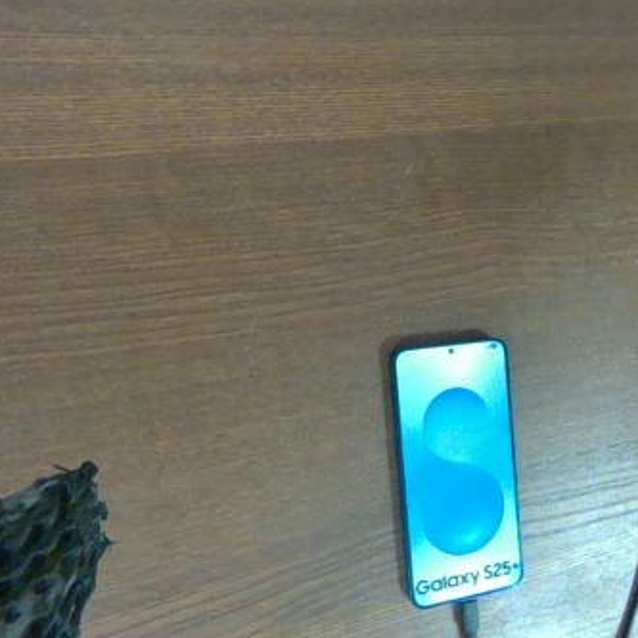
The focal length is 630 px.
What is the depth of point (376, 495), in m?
0.37
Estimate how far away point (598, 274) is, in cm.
42.5
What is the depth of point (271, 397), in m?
0.35
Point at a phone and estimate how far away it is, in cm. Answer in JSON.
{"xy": [449, 378], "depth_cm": 37.8}
